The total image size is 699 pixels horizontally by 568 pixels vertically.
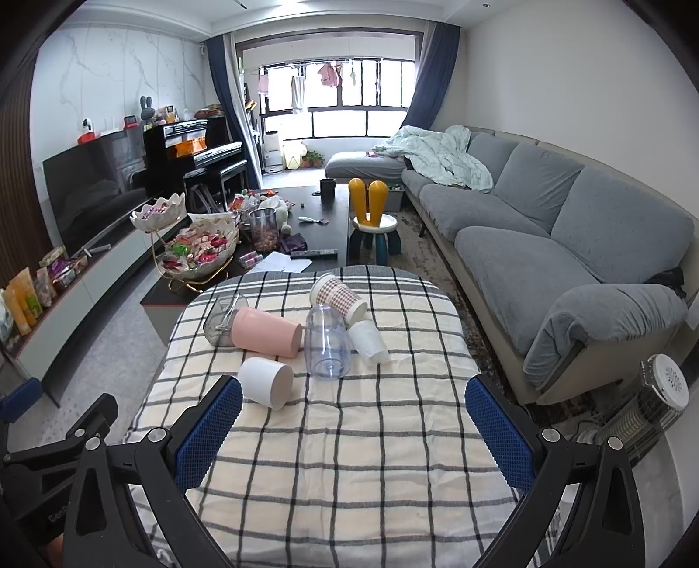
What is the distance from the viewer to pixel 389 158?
7.902 feet

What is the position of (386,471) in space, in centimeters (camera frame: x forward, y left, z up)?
(28.8, -4.2, -21.5)

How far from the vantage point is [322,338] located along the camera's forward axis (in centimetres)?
38.9

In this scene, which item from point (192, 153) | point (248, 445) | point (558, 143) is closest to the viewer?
point (248, 445)

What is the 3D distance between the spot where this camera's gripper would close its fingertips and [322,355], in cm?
25.1

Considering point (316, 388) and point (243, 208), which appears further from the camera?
point (243, 208)

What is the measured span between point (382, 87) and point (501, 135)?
286.5 cm

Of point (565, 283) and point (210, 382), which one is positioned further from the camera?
point (565, 283)

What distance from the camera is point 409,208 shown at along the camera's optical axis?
2.404 metres

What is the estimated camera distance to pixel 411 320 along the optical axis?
1.676 feet

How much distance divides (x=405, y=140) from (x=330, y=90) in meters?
2.385

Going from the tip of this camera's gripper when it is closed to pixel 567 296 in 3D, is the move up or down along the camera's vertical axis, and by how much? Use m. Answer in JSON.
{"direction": "up", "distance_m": 0.047}

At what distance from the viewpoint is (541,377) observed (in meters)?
0.559

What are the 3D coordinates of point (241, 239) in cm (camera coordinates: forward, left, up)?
(96.8, 43.4, 24.0)

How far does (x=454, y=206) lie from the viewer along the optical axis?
129.6 centimetres

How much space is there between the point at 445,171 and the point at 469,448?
6.585ft

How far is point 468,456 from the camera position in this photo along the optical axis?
0.966ft

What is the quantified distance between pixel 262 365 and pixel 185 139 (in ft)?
9.298

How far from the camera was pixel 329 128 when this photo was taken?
4039mm

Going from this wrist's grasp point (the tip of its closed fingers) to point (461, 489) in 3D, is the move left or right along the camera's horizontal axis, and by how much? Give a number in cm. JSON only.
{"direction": "right", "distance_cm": 13.6}

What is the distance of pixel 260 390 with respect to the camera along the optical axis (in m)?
0.330

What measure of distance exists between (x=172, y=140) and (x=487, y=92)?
3.197 m

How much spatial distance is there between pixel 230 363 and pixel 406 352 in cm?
30.5

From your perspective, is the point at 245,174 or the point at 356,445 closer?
the point at 356,445

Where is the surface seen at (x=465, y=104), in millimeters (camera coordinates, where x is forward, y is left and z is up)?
(2471, -1405, 2451)

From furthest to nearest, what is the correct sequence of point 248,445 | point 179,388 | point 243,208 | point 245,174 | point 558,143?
point 245,174 > point 558,143 > point 243,208 > point 179,388 > point 248,445

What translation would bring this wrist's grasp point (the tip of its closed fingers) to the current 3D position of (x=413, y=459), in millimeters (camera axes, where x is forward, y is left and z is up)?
(171, -77, -169)
